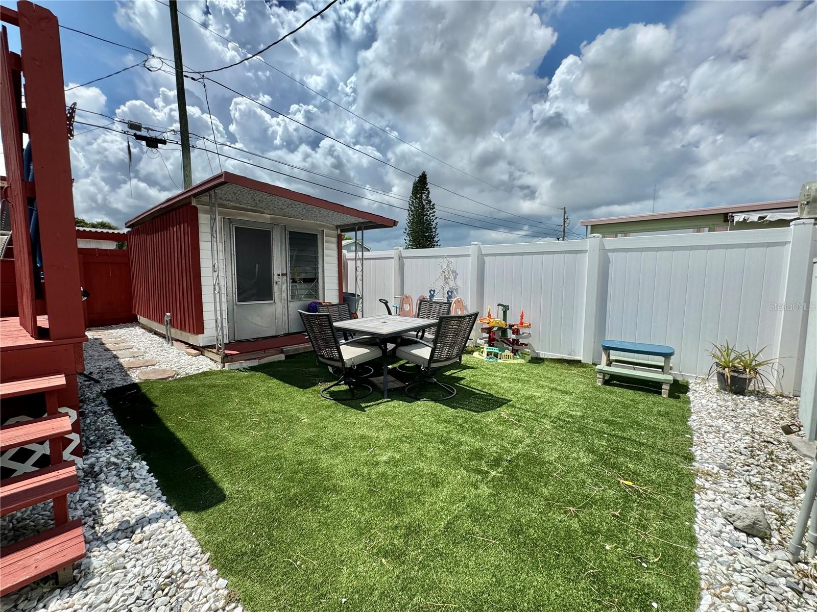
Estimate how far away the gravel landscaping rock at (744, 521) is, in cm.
174.5
